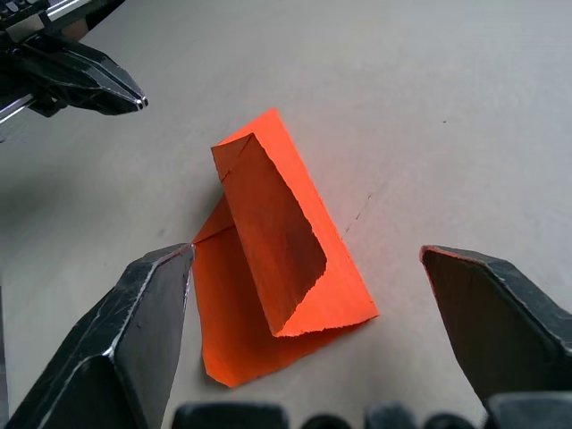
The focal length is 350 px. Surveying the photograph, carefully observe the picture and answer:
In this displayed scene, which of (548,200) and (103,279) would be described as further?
(103,279)

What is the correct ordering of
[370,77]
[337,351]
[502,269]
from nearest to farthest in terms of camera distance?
[502,269]
[337,351]
[370,77]

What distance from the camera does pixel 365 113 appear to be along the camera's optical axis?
0.189m

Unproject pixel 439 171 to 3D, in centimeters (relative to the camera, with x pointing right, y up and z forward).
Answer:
(6.6, 1.8, 15.1)

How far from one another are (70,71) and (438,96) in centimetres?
18.0

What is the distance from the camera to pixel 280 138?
162 mm

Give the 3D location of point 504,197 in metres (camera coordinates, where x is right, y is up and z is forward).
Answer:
(0.083, 0.006, 0.132)

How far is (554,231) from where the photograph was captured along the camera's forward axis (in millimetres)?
118

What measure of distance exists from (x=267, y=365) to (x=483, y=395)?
74mm

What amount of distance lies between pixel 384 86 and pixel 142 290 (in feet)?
0.568

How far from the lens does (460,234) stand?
13.1 cm

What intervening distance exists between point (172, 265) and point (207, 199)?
11.3 centimetres

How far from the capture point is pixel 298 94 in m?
0.221

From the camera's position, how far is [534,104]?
14.7cm

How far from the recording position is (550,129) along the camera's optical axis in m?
0.138

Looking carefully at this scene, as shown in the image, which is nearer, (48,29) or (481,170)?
(481,170)

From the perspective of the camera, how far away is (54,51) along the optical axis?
169 millimetres

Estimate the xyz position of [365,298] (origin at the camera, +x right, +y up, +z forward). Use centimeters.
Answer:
(2.9, -3.2, 12.8)

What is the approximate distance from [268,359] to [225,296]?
34 millimetres

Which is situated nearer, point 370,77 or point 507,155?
point 507,155

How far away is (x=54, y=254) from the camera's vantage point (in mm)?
210

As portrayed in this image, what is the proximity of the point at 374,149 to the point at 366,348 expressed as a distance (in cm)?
9.6

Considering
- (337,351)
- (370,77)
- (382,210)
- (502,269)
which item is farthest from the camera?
(370,77)
